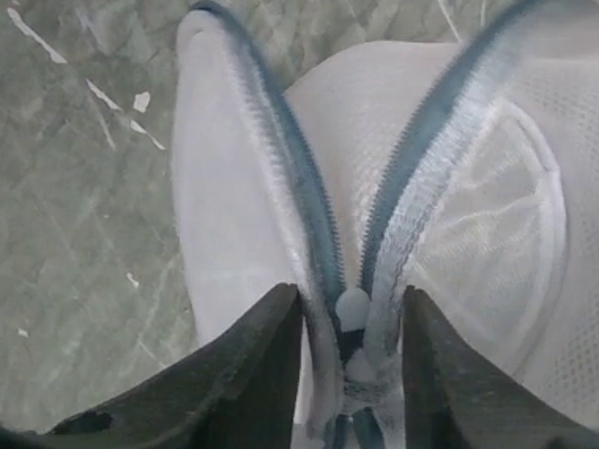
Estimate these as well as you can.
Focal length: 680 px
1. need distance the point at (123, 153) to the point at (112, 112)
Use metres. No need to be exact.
About 0.02 metres, straight-line.
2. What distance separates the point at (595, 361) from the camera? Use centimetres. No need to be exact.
The camera is 26 centimetres from the point at (595, 361).
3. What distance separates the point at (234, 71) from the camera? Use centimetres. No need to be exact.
I'd estimate 18 centimetres.
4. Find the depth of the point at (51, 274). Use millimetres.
Somewhere near 289 millimetres.
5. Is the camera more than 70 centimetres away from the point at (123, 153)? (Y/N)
N.
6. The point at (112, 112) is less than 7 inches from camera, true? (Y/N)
N.
